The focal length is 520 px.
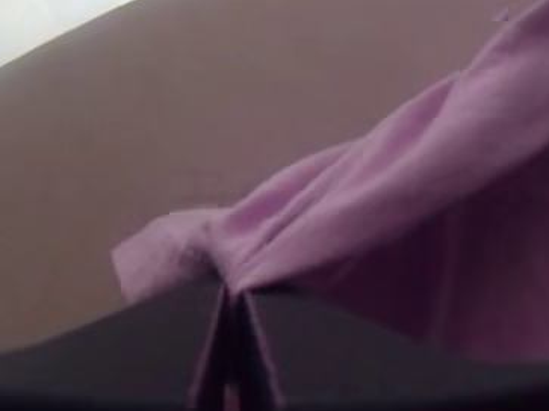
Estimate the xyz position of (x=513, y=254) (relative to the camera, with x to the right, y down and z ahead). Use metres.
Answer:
(0.107, 0.024, 0.217)

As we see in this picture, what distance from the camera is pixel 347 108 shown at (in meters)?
0.25

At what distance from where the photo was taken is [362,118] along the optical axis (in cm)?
24.9

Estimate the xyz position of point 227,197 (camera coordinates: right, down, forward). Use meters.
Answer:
(-0.022, -0.004, 0.240)

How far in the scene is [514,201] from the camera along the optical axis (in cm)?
22.3

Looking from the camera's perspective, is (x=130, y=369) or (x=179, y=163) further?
(x=179, y=163)

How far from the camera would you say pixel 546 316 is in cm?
20.6

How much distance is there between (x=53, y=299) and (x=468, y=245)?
18.9 centimetres

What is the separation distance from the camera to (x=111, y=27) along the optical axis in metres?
0.28

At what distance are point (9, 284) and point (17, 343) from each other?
3.1cm

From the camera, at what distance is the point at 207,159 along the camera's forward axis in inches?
9.77

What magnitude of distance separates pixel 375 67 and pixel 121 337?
0.23 meters

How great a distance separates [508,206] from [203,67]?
0.17 metres

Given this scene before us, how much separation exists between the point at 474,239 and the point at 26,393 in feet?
0.68

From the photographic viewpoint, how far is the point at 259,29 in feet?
0.90

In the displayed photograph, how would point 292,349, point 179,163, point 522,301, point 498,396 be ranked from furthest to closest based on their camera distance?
point 179,163 > point 522,301 > point 292,349 > point 498,396

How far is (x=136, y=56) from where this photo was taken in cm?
27.5

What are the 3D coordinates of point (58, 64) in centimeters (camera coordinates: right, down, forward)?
(-12.6, -8.2, 27.9)

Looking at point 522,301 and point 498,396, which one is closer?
point 498,396

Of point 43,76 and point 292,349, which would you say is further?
point 43,76

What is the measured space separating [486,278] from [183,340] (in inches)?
7.07

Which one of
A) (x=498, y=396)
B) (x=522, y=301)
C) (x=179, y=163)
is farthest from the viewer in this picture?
(x=179, y=163)

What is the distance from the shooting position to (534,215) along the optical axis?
0.22 metres
